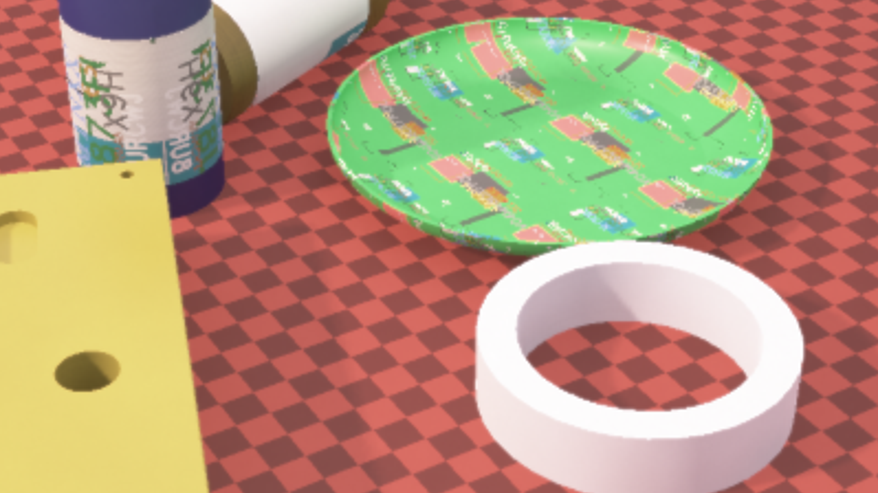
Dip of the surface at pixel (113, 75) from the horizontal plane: 90 deg
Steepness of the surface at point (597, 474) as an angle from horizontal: 90 deg
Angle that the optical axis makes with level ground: 35 deg
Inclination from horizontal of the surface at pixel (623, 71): 23 deg
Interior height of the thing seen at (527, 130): 16 mm
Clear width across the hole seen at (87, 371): 19 mm
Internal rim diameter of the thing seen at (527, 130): 162 mm
